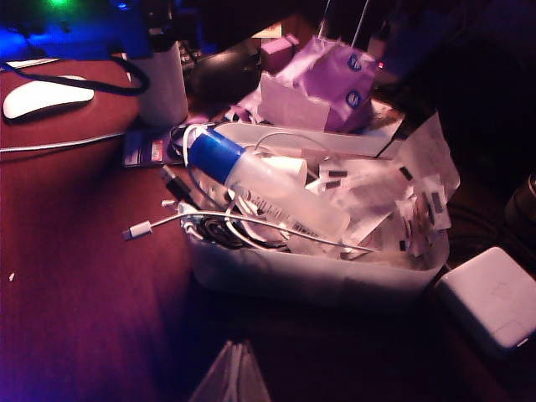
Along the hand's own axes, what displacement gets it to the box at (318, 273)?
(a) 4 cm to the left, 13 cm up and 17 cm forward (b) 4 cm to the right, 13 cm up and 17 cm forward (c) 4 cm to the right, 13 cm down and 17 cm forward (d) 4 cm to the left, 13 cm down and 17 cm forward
(c) 4 cm to the right, 13 cm down and 17 cm forward
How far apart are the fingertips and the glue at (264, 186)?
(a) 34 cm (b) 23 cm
(b) 23 cm
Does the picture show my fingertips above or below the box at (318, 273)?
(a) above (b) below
(b) below
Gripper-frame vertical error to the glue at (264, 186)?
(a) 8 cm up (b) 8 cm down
(b) 8 cm down
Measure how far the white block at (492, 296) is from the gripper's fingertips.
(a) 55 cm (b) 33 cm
(b) 33 cm
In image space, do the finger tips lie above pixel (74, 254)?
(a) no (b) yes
(a) no
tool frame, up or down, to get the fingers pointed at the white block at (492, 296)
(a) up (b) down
(b) down
